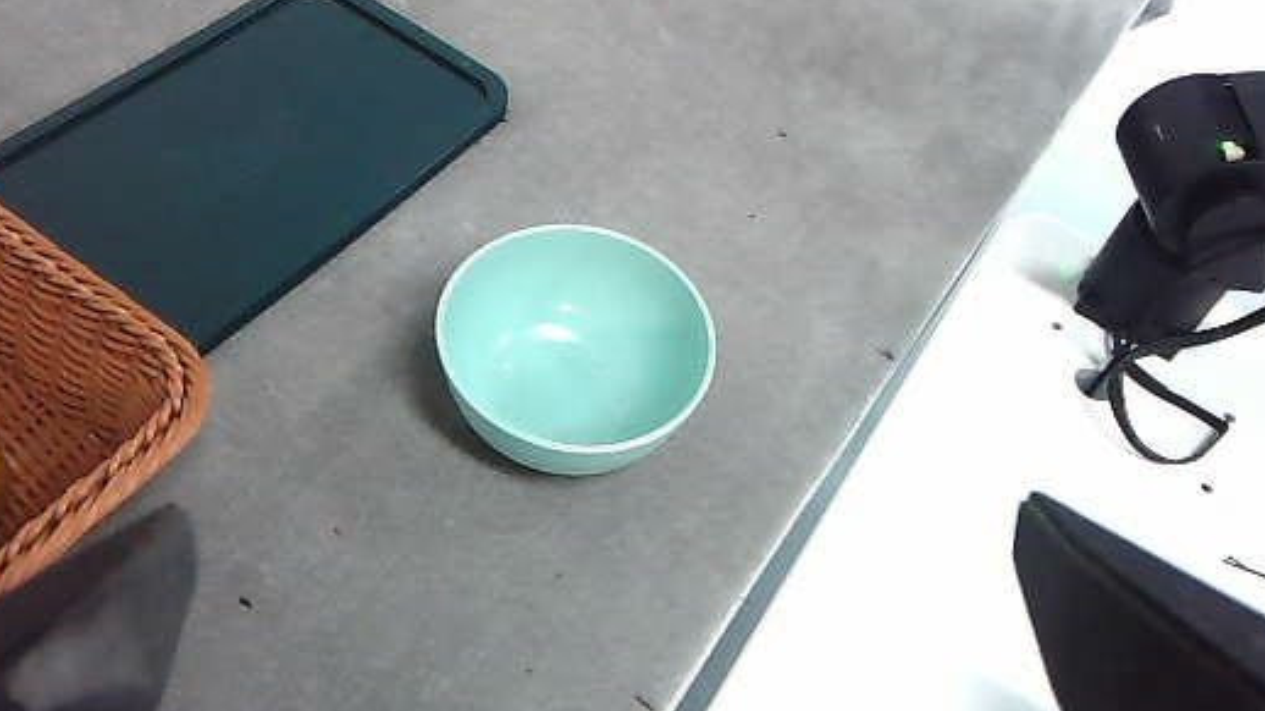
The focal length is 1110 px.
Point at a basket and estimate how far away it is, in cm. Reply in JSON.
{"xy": [84, 389], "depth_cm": 44.8}
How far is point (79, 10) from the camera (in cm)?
62.8
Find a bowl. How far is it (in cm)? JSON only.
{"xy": [577, 340], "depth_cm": 51.9}
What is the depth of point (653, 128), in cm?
64.0
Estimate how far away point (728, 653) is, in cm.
44.8
